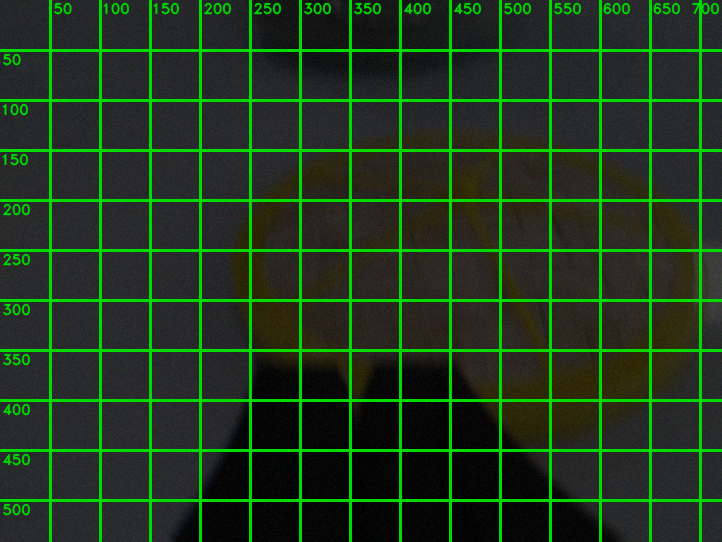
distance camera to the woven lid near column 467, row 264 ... 34.6 cm
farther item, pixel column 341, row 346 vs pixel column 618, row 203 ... pixel column 618, row 203
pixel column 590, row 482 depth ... 30.0 cm
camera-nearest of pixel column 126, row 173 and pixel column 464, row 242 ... pixel column 464, row 242
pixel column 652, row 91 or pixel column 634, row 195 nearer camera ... pixel column 634, row 195
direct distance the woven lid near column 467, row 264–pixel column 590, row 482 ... 10.0 cm
